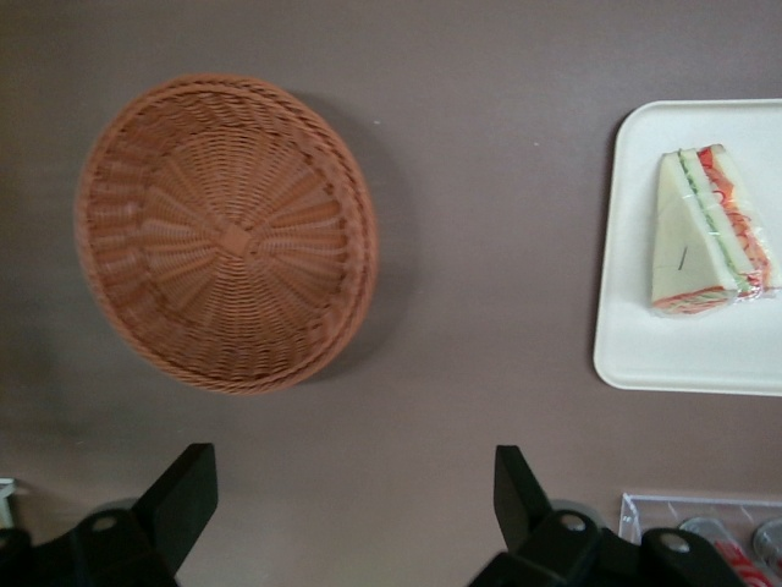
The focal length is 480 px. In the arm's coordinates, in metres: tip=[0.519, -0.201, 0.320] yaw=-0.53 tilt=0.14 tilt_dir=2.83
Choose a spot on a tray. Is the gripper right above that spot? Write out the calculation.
Tray: pixel (723, 351)
Spot straight below the gripper: (423, 289)
Gap right in the picture ≈ 0.288 m
Gap up in the picture ≈ -0.058 m
Picture right, in the arm's axes = (cos(yaw), sin(yaw)) = (cos(-0.53), sin(-0.53)) = (0.863, -0.506)
Picture up, in the arm's axes = (-sin(yaw), cos(yaw)) = (0.506, 0.863)
Move = gap right * picture right + gap up * picture up = 0.288 * (0.863, -0.506) + (-0.058) * (0.506, 0.863) = (0.219, -0.196) m
Goal = tip + move = (0.519, -0.201) + (0.219, -0.196) = (0.738, -0.397) m
Length of the move = sqrt(0.219^2 + (-0.196)^2) = 0.294 m
Lined up (within 0.02 m)? 0.294 >= 0.02, so no
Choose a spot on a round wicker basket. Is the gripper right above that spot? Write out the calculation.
Round wicker basket: pixel (226, 232)
Spot straight below the gripper: (423, 289)
Gap right in the picture ≈ -0.196 m
Gap up in the picture ≈ 0.059 m
Picture right, in the arm's axes = (cos(yaw), sin(yaw)) = (cos(-0.53), sin(-0.53)) = (0.863, -0.506)
Picture up, in the arm's axes = (-sin(yaw), cos(yaw)) = (0.506, 0.863)
Move = gap right * picture right + gap up * picture up = -0.196 * (0.863, -0.506) + 0.059 * (0.506, 0.863) = (-0.139, 0.150) m
Goal = tip + move = (0.519, -0.201) + (-0.139, 0.150) = (0.380, -0.051) m
Length of the move = sqrt((-0.139)^2 + 0.150^2) = 0.205 m
Lined up (within 0.02 m)? 0.205 >= 0.02, so no
